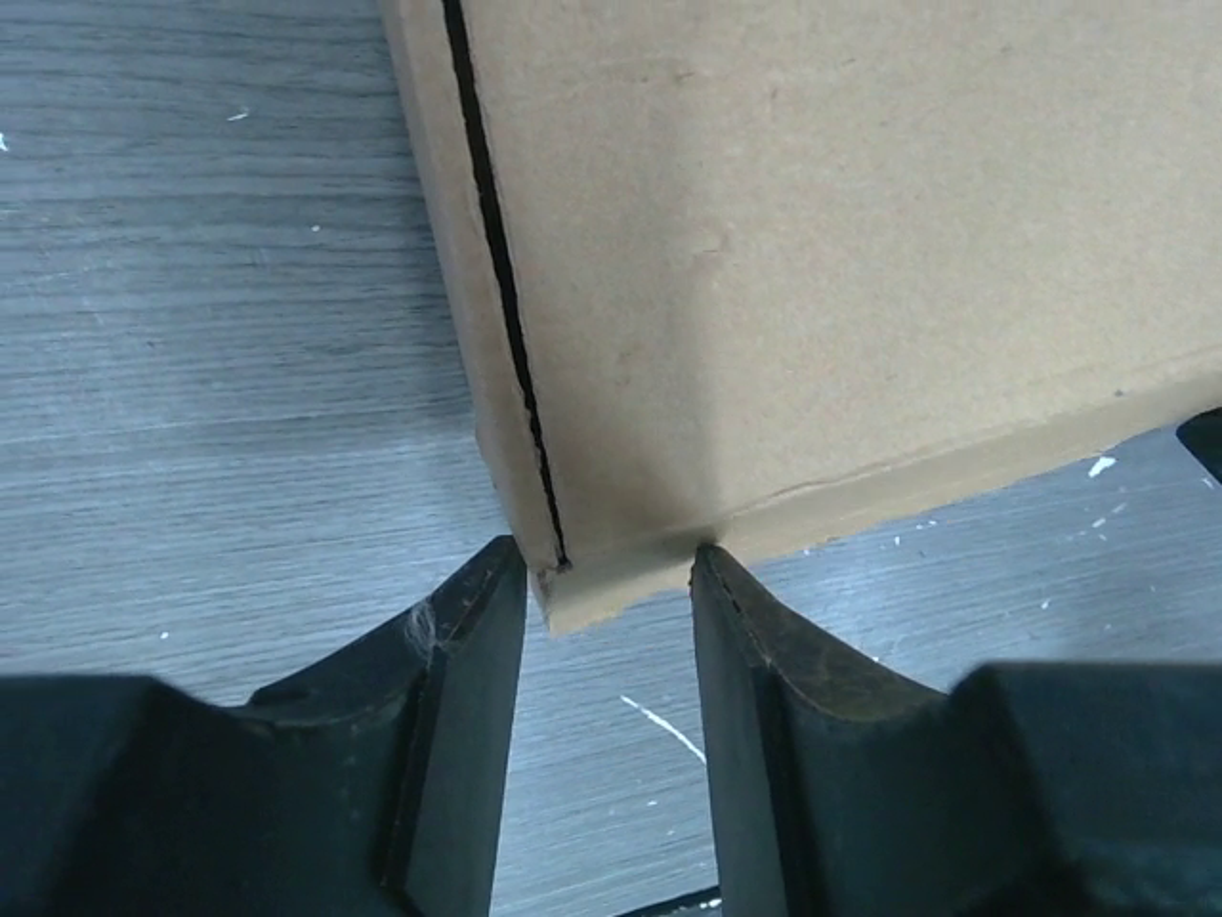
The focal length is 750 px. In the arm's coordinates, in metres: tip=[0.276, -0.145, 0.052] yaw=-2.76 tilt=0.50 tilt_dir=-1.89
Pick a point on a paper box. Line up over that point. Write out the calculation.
Paper box: at (812, 272)
Where the gripper would land: (546, 452)
Error right in the picture ≈ 0.034 m
Error up in the picture ≈ 0.054 m
Picture right, in the arm's axes = (cos(yaw), sin(yaw)) = (cos(-2.76), sin(-2.76)) = (-0.928, -0.372)
Picture up, in the arm's axes = (-sin(yaw), cos(yaw)) = (0.372, -0.928)
Move = error right × picture right + error up × picture up = 0.034 × (-0.928, -0.372) + 0.054 × (0.372, -0.928) = (-0.011, -0.063) m
Target = tip + move = (0.276, -0.145) + (-0.011, -0.063) = (0.265, -0.208) m
Distance to move = √((-0.011)² + (-0.063)²) = 0.064 m
Lined up before the move (within 0.02 m)? 0.064 ≥ 0.02, so no
